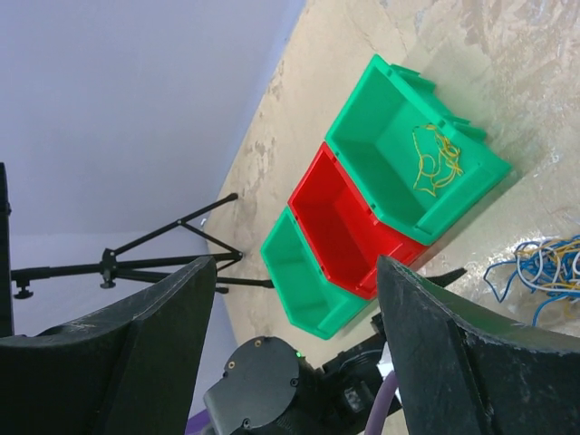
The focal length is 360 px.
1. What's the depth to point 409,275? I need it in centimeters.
11.5
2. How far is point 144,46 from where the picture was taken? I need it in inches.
24.6
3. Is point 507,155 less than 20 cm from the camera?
No
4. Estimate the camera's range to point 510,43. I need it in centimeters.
34.6
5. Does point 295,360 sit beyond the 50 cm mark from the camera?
No
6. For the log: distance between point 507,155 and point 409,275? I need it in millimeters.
305
